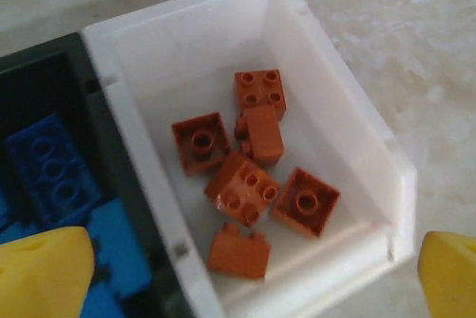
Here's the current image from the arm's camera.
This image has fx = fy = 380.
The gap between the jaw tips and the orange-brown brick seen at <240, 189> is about 12.4 centimetres.
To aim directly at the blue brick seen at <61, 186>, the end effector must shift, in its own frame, down.
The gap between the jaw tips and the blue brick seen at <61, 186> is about 16.4 centimetres.
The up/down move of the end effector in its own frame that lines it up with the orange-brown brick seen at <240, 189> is 6.3 centimetres down.
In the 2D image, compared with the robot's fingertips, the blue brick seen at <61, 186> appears higher.
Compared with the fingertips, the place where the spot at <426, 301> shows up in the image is lower.
